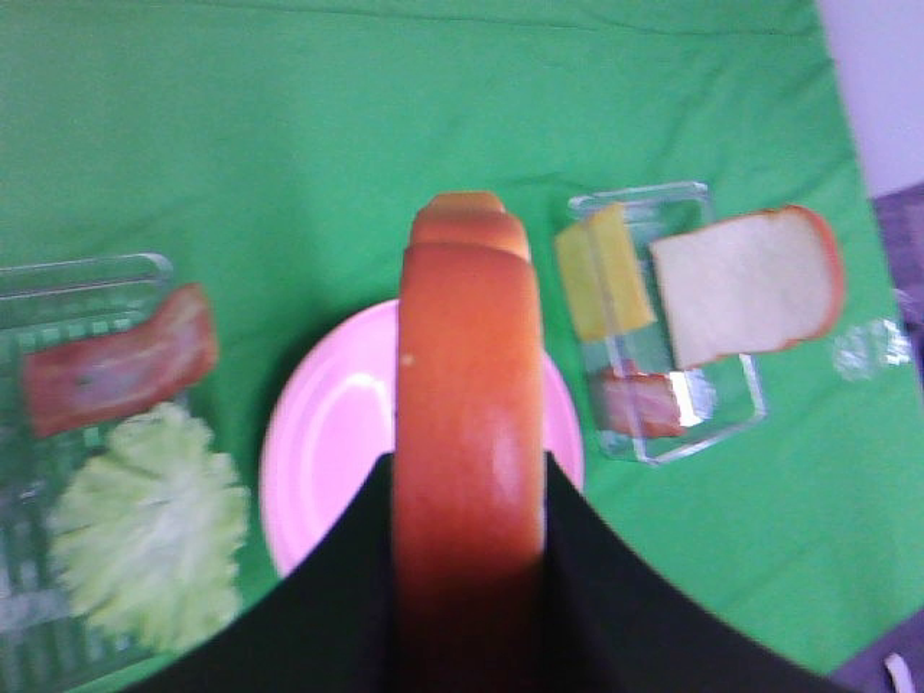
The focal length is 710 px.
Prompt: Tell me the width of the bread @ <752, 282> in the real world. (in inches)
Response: 5.1 in

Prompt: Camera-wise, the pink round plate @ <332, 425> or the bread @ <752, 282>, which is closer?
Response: The pink round plate

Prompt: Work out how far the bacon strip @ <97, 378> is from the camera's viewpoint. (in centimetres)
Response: 36.2 cm

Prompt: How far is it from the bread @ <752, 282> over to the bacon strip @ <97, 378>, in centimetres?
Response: 42.5 cm

